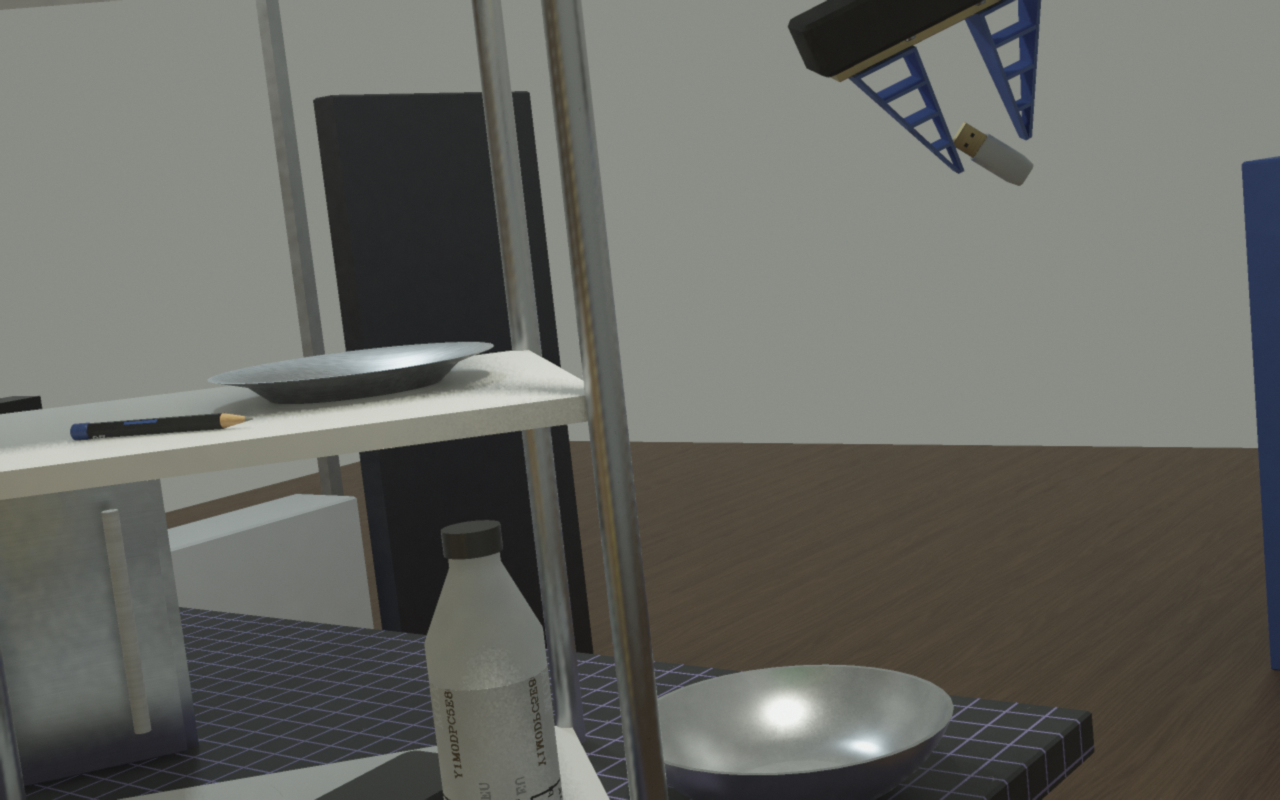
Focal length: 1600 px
Prompt: What is the true 3D distance from the bottle near (489, 678) to the plug near (993, 154) in centimeters? Round it.
Response: 35

Prompt: Does the bottle near (489, 678) or the bowl near (800, 733) sit farther from the camera?
Response: bowl

Prompt: Depth of the spot at pixel (417, 329) minus depth of the pencil near (155, 426) in centimeters? Round it.
Response: 225

Prompt: How far does the bowl near (800, 733) sit from the pencil near (155, 426) in centimeters? Round it.
Response: 45

